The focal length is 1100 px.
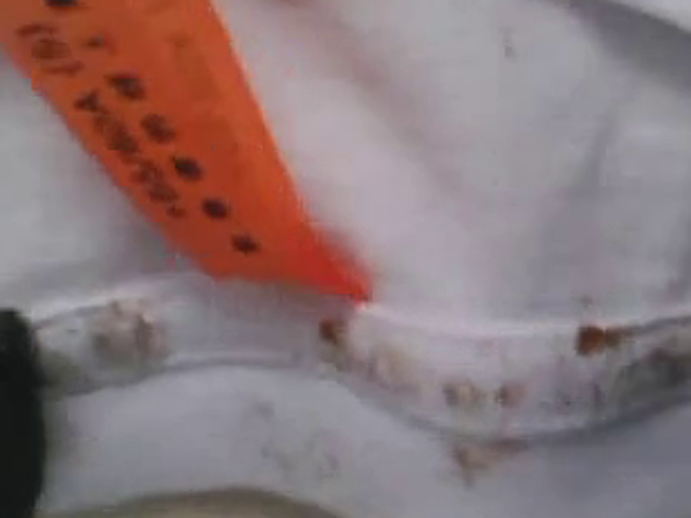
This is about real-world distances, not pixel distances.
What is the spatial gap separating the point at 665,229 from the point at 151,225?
0.172ft

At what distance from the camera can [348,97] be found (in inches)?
4.22

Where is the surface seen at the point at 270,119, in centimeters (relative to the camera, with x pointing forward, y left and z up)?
(10.8, 0.7, 1.4)

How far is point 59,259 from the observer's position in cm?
11.6

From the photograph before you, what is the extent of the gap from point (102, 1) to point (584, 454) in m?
0.07

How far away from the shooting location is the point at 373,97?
107 millimetres

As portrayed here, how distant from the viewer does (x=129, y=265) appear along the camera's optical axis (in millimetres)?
116

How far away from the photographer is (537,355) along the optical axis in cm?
11.7

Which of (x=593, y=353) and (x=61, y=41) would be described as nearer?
(x=61, y=41)

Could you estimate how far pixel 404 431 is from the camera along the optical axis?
0.12 m

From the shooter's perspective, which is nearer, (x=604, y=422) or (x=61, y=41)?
(x=61, y=41)

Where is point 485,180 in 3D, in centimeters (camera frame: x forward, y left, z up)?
(11.0, -1.4, 0.8)

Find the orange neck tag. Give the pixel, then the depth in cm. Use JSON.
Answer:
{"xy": [131, 72], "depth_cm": 9.4}

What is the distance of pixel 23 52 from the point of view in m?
0.09

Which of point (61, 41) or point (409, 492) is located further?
point (409, 492)

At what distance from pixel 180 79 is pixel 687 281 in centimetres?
5.7

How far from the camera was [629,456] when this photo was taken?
0.13 m

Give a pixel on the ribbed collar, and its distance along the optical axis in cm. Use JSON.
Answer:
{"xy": [413, 389], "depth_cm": 11.9}

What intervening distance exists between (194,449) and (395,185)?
0.125 ft
